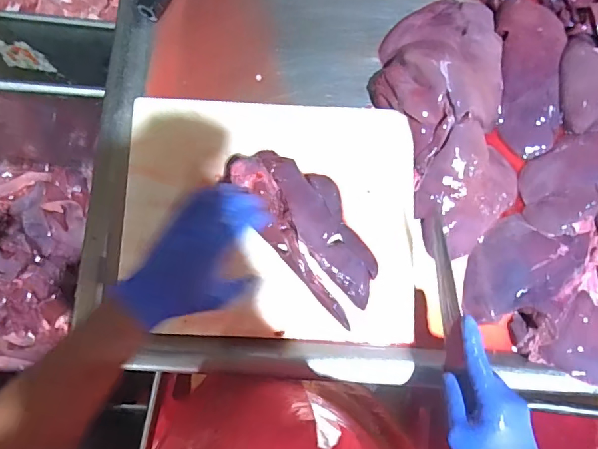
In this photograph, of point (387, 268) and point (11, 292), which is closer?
point (387, 268)

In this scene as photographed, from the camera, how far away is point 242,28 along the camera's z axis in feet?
2.13

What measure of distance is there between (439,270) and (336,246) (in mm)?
128

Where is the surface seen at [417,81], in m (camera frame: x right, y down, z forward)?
(0.151, -0.182, 0.575)

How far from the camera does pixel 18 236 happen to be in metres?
1.15

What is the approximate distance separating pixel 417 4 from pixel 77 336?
0.62m

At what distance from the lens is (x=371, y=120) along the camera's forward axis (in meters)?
0.60

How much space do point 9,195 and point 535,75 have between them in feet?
3.95

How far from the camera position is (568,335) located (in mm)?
562

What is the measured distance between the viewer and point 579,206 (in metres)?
0.58

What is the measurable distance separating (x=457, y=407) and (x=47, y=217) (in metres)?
1.08

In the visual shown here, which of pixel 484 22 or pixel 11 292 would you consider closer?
pixel 484 22

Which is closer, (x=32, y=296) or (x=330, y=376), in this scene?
(x=330, y=376)

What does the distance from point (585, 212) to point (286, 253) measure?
0.39 meters

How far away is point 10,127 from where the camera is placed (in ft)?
3.79

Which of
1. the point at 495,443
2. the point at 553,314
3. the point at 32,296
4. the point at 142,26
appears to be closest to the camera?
the point at 495,443

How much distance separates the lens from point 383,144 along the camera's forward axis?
1.958ft

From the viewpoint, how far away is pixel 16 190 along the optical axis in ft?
3.82

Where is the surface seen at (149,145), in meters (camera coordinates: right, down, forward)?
(-0.180, -0.095, 0.544)

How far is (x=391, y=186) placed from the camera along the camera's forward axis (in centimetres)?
58.9

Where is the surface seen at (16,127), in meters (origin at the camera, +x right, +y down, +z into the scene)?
(-0.725, -0.249, 1.160)

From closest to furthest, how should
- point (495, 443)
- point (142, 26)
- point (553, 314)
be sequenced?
point (495, 443)
point (553, 314)
point (142, 26)

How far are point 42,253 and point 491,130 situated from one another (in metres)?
1.08
